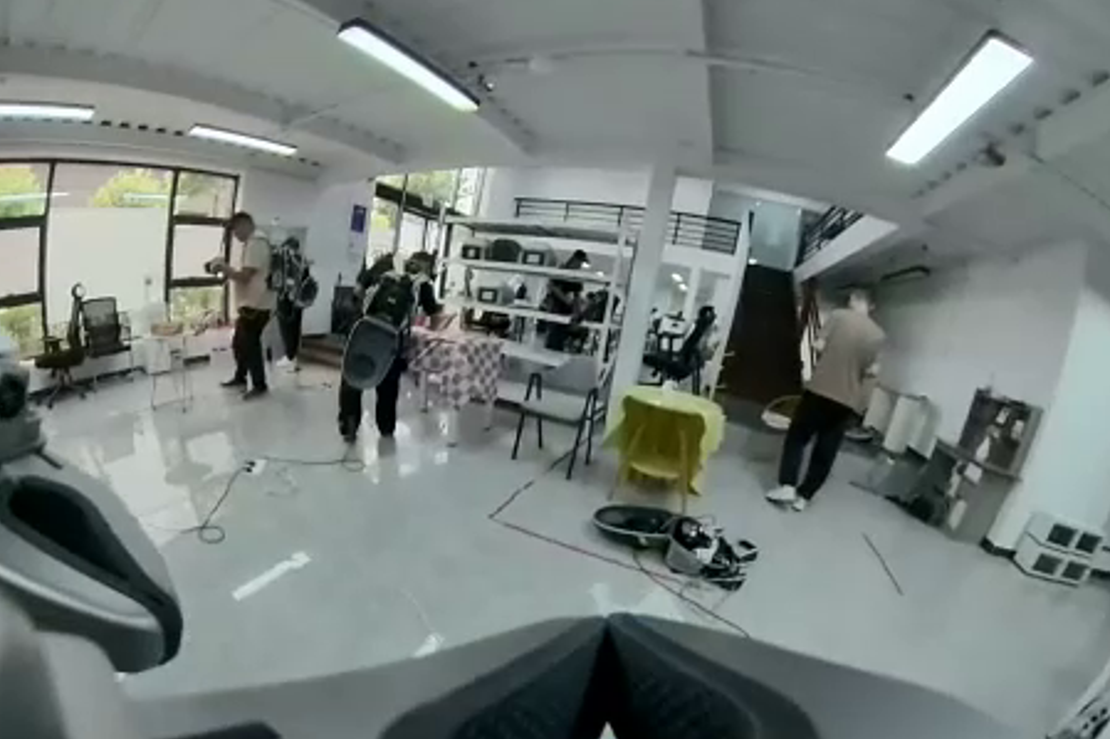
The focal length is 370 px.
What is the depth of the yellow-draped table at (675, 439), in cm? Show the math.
Actual size: about 66.0 cm
Edges: (608, 421), (715, 451)
Apparent size = sqrt((715 - 608)^2 + (451 - 421)^2) = 111 px
Distance from the camera = focal length * actual size / apparent size = 370 * 66.0 / 111 = 220.0 cm
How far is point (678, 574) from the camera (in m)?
1.757
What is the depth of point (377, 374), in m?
2.248
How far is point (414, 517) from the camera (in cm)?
179.5
